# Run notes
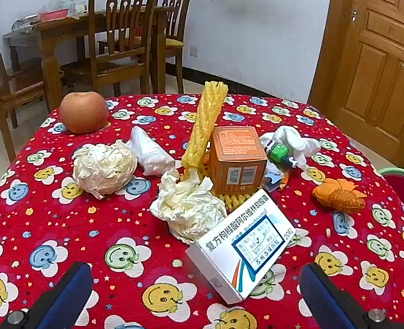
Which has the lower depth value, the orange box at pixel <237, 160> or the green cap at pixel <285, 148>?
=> The orange box, I think.
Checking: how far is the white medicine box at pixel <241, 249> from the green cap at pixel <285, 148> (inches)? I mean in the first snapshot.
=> It's about 5.8in.
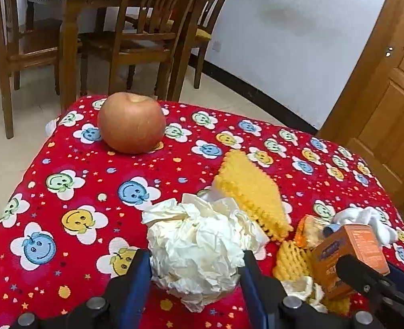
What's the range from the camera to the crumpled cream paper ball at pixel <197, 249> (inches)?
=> Around 3.9in.
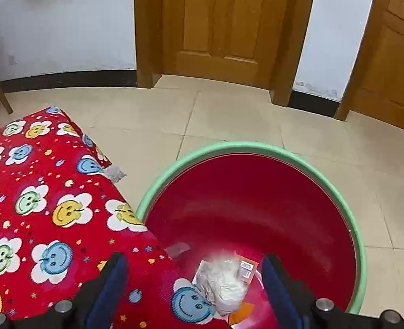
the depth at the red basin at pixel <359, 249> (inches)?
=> The red basin at pixel <359, 249> sits about 8.2in away.
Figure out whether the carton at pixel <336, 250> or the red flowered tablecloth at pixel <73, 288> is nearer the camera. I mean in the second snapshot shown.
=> I'd say the red flowered tablecloth.
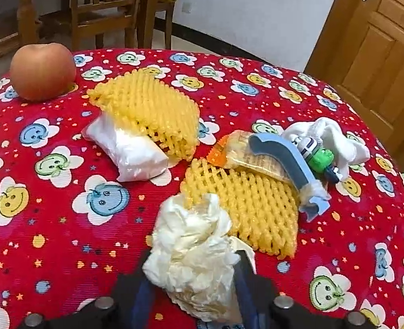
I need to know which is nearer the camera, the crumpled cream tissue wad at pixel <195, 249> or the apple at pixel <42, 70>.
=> The crumpled cream tissue wad is closer.
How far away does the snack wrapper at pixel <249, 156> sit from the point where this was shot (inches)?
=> 7.1in from the camera.
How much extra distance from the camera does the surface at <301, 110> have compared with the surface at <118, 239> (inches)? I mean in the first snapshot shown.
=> Around 11.1in, I think.
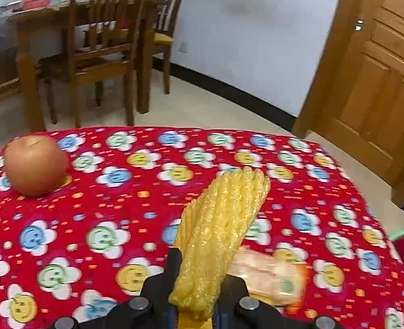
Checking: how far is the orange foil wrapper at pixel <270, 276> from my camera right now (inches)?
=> Somewhere near 7.1in.
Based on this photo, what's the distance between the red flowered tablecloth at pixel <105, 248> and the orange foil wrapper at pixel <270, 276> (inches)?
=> Around 5.7in.
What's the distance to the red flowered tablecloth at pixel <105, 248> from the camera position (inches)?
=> It's 7.8in away.
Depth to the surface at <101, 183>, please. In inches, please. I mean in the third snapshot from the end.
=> Its depth is about 8.2in.
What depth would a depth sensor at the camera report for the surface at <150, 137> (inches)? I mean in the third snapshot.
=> About 46.7in.
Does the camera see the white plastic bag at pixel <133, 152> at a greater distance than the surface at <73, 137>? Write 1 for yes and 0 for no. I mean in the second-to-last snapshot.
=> 0
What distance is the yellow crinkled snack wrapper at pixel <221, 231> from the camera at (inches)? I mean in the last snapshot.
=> The yellow crinkled snack wrapper at pixel <221, 231> sits about 3.7in away.
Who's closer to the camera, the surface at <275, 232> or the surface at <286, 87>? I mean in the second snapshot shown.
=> Should be the surface at <275, 232>.
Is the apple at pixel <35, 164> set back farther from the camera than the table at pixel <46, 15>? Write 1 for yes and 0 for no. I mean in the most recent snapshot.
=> 0
